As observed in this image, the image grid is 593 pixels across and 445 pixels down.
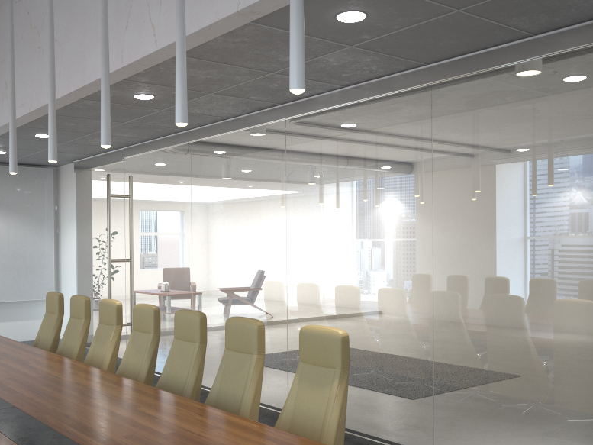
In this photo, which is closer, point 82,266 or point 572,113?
point 572,113

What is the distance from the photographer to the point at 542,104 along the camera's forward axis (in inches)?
205

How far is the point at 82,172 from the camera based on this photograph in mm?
11858

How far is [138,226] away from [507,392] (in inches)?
253

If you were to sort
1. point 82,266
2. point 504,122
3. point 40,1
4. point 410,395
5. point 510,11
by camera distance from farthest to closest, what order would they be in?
point 82,266
point 40,1
point 410,395
point 504,122
point 510,11

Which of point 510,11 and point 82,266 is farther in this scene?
point 82,266

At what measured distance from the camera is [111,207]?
35.9 ft

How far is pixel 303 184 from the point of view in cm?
727

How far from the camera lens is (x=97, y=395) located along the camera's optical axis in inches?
185

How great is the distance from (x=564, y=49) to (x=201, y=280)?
5317 mm

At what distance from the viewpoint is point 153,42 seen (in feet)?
17.6

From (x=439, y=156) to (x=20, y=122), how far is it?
520 cm

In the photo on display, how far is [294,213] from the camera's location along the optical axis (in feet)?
24.2

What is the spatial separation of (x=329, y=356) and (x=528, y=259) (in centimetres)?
186

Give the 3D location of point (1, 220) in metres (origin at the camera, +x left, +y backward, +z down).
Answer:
(5.33, -11.98, -0.03)

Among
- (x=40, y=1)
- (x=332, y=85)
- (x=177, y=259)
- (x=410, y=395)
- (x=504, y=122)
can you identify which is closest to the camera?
(x=504, y=122)

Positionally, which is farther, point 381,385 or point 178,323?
point 381,385

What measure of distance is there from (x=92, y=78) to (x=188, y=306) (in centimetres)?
375

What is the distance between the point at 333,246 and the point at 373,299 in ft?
2.44

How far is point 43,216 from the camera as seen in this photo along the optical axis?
12.5 m

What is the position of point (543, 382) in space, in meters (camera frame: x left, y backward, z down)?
(-1.85, -5.14, 1.20)

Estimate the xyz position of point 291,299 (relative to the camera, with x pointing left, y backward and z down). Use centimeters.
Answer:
(6, -740, 85)

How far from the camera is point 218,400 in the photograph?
510cm
